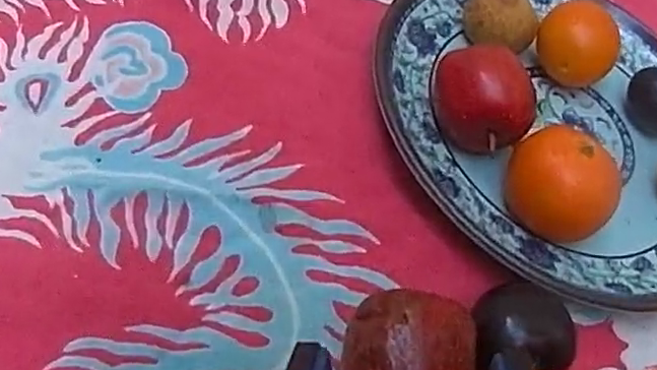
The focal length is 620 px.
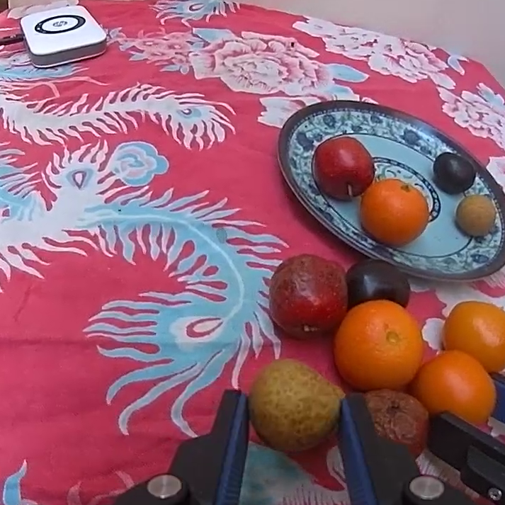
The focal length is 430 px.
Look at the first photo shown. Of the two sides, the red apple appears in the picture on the right.
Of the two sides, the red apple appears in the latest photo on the right.
